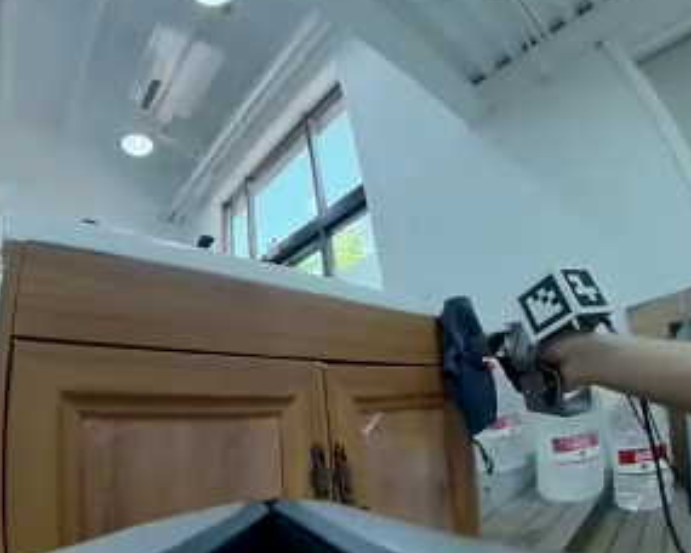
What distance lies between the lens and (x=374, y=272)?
3.896 m

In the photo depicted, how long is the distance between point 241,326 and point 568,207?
2.610 m

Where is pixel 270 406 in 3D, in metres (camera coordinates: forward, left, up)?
(0.304, 0.064, -0.115)

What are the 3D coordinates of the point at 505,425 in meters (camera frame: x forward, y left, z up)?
(1.602, -0.763, -0.664)

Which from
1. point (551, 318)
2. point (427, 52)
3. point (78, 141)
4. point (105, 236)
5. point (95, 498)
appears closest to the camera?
point (95, 498)

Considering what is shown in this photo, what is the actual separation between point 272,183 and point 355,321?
560.3cm

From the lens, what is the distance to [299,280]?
1.250ft

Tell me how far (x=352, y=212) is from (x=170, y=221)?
4587 mm

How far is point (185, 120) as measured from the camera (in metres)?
5.858

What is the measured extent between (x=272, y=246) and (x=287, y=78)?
7.832 ft

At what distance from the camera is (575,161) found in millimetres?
2334

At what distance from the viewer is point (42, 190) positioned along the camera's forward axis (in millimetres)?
5227

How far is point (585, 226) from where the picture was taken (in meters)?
2.243

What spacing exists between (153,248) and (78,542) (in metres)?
0.232

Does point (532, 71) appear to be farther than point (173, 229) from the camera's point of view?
No

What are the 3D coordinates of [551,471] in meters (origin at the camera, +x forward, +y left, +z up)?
(1.258, -0.829, -0.716)

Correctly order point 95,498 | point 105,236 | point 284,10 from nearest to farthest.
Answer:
point 95,498 < point 105,236 < point 284,10

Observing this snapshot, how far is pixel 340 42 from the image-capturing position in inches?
172.25

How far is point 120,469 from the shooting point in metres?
0.201

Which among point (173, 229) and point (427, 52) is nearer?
point (427, 52)

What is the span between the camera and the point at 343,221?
4324 millimetres

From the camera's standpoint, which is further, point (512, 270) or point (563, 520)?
point (512, 270)

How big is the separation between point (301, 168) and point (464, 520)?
5.143 meters
